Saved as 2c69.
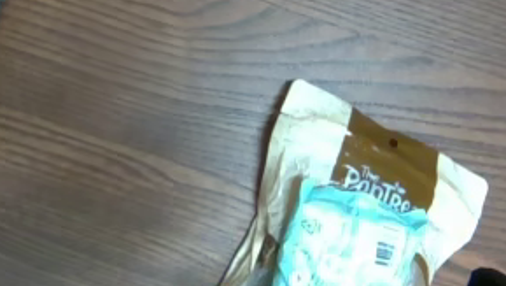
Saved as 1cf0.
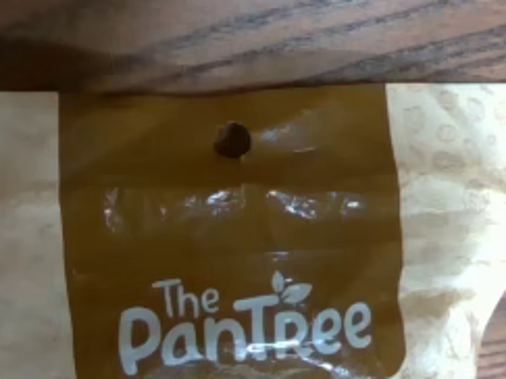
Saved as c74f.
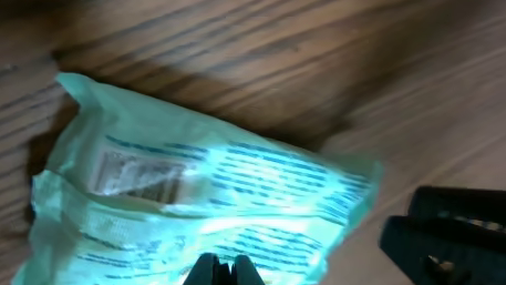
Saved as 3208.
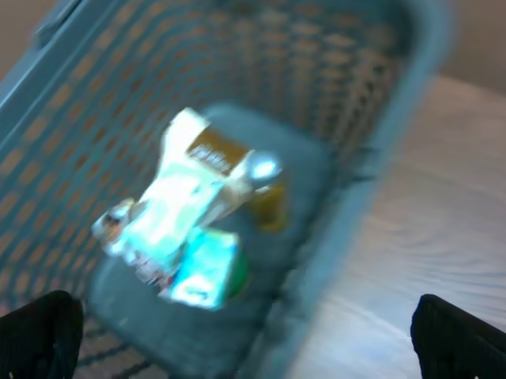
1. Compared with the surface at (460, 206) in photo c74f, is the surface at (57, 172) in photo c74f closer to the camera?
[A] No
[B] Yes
B
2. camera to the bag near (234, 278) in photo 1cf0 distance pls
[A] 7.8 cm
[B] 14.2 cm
B
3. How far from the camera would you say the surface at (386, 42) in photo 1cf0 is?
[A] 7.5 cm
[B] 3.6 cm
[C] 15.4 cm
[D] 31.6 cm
C
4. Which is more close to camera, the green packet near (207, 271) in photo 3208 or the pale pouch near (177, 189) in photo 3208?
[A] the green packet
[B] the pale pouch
A
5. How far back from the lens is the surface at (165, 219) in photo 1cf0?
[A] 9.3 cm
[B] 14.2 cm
B
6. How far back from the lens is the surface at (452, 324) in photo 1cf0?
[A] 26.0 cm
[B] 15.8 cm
B
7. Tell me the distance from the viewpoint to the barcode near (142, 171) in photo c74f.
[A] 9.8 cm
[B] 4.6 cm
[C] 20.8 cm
A
